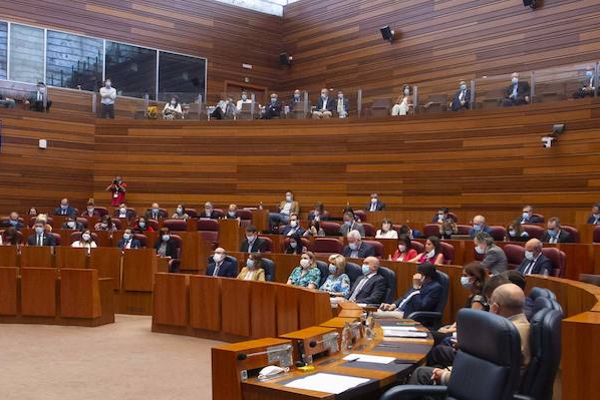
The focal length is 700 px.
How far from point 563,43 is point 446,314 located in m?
7.36

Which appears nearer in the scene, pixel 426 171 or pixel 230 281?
pixel 230 281

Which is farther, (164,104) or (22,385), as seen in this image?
(164,104)

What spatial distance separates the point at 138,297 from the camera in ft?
33.6

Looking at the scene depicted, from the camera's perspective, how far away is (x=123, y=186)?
15.0 metres

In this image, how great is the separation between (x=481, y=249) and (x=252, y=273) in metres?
3.09

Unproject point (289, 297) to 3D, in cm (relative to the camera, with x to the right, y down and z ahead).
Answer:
(-9, 94, 675)

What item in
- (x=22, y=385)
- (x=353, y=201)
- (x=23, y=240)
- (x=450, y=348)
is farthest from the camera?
(x=353, y=201)

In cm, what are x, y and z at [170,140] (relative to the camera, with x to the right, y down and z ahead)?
(-271, -124, 1513)

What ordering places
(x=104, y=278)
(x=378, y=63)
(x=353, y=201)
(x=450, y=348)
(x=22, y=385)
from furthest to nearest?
(x=378, y=63), (x=353, y=201), (x=104, y=278), (x=22, y=385), (x=450, y=348)

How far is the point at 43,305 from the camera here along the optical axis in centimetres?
910

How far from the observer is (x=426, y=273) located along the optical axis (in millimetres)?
5293

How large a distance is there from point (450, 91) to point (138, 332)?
7.00m

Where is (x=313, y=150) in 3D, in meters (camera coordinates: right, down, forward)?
(0.30, -0.96, 13.94)

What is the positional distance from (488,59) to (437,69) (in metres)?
1.25

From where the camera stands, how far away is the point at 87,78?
1604 centimetres

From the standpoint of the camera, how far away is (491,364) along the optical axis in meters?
2.93

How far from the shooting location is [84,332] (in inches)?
340

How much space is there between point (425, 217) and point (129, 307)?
5.21m

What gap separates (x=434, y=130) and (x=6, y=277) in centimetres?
726

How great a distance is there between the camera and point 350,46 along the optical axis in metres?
16.8

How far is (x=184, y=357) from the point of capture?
710cm

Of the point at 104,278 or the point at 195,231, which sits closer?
the point at 104,278
